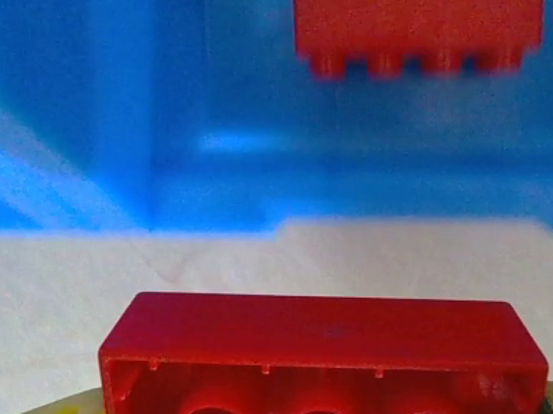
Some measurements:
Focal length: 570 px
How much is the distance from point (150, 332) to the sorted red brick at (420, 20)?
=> Approx. 4.1 inches
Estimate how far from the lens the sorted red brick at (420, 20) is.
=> Approx. 5.6 inches
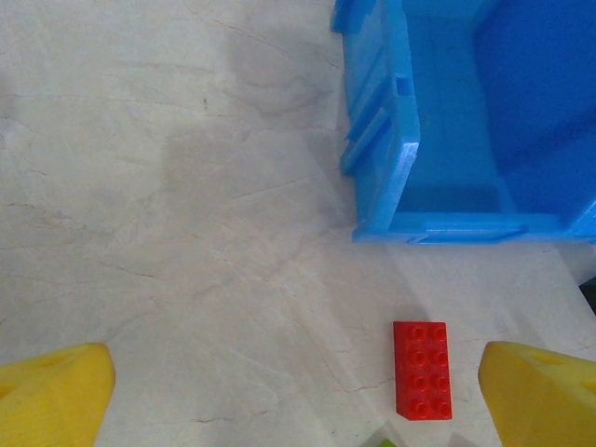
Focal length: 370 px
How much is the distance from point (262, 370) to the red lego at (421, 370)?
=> Approx. 4.3 inches
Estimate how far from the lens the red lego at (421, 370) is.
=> Approx. 9.7 inches
